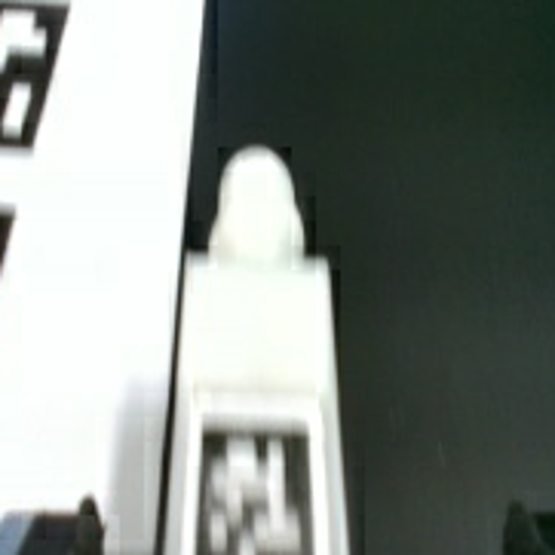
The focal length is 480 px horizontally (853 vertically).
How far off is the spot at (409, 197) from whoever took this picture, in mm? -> 160 mm
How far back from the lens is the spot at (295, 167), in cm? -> 16.2 cm
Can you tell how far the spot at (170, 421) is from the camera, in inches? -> 4.8 in
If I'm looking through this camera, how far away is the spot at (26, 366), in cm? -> 12.6 cm
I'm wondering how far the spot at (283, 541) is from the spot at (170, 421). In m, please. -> 0.050 m
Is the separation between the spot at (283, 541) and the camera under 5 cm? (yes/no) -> No
